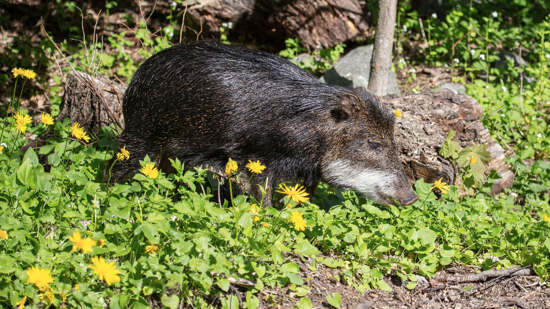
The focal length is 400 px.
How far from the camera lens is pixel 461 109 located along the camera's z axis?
451cm

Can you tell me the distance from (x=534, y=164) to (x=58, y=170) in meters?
4.61

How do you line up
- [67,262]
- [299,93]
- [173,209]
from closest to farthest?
1. [67,262]
2. [173,209]
3. [299,93]

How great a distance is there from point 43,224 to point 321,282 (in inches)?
69.8

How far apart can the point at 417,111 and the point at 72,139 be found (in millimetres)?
3445

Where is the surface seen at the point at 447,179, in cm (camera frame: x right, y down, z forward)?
(160, 23, 376)

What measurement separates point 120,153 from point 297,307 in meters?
1.64

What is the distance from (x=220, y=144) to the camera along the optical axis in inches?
124

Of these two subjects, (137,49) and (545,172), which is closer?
(545,172)

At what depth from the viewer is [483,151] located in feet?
12.8

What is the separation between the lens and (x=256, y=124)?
3119mm

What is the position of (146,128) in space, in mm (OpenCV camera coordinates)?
(-1048, -215, 3305)

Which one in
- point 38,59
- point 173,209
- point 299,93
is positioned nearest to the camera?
point 173,209

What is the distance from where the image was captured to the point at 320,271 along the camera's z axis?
2625 millimetres

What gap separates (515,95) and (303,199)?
523 centimetres

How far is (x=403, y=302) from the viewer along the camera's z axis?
2.54m

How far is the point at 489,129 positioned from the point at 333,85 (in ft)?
9.54

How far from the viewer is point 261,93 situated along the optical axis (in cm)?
316

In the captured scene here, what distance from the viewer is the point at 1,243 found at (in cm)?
212

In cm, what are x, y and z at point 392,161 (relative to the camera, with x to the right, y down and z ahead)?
(97, 6, 335)

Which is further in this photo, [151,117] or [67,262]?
[151,117]

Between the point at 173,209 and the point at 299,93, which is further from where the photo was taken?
the point at 299,93

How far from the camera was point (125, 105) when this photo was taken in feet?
11.5
